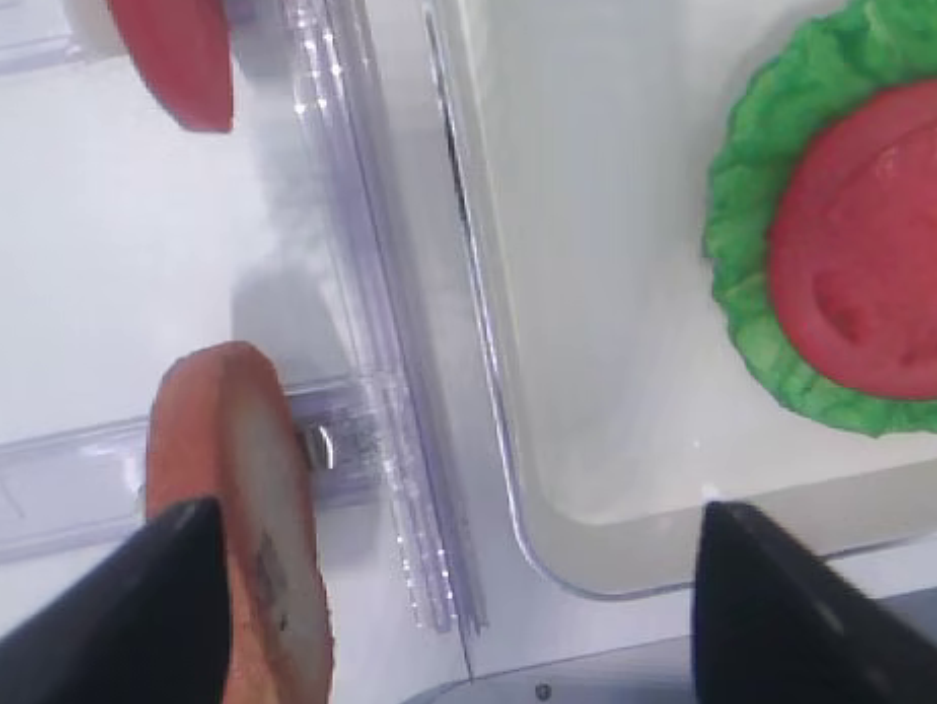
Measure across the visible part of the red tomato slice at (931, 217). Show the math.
Real size ≈ 7.9 cm
Endpoints: (931, 82), (931, 398)
Size in pixels = 398 − 82 = 316 px
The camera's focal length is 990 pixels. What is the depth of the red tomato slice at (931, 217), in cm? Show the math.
Depth = focal length × real size / size in pixels = 990 × 7.9 / 316 = 24.8 cm
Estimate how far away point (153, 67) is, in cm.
17.3
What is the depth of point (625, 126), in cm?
25.9
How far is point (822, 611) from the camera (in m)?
0.090
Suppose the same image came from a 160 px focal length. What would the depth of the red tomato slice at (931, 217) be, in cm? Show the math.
Depth = focal length × real size / size in pixels = 160 × 7.9 / 316 = 4.0 cm
